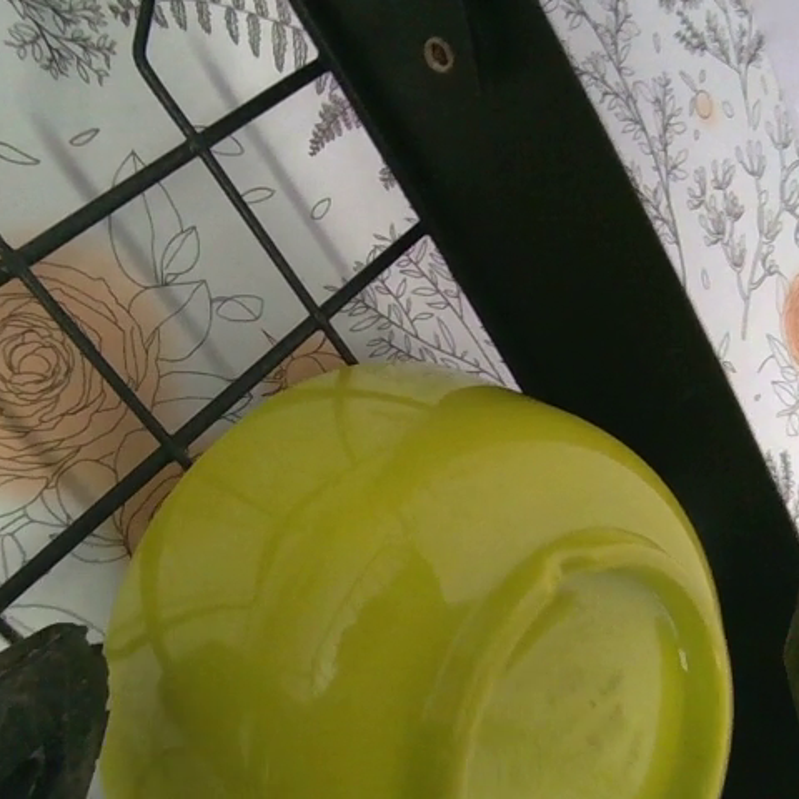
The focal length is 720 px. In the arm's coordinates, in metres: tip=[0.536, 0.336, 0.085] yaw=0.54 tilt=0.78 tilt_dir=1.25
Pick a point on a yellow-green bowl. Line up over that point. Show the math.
Yellow-green bowl: pixel (418, 611)
Spot straight below the gripper: (443, 659)
Offset right in the picture ≈ -0.010 m
Offset up in the picture ≈ 0.009 m
Picture right, in the arm's axes = (cos(yaw), sin(yaw)) = (cos(0.54), sin(0.54)) = (0.858, 0.514)
Picture up, in the arm's axes = (-sin(yaw), cos(yaw)) = (-0.514, 0.858)
Move = offset right * picture right + offset up * picture up = -0.010 * (0.858, 0.514) + 0.009 * (-0.514, 0.858) = (-0.013, 0.003) m
Goal = tip + move = (0.536, 0.336) + (-0.013, 0.003) = (0.523, 0.339) m
Length of the move = sqrt((-0.013)^2 + 0.003^2) = 0.013 m
Lined up to begin with (within 0.02 m)? 0.013 < 0.02, so yes
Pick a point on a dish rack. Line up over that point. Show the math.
Dish rack: pixel (453, 70)
Spot straight below the gripper: (443, 659)
Offset right in the picture ≈ 0.015 m
Offset up in the picture ≈ 0.091 m
Picture right, in the arm's axes = (cos(yaw), sin(yaw)) = (cos(0.54), sin(0.54)) = (0.858, 0.514)
Picture up, in the arm's axes = (-sin(yaw), cos(yaw)) = (-0.514, 0.858)
Move = offset right * picture right + offset up * picture up = 0.015 * (0.858, 0.514) + 0.091 * (-0.514, 0.858) = (-0.034, 0.086) m
Goal = tip + move = (0.536, 0.336) + (-0.034, 0.086) = (0.502, 0.422) m
Length of the move = sqrt((-0.034)^2 + 0.086^2) = 0.092 m
Lined up to begin with (within 0.02 m)? 0.092 >= 0.02, so no
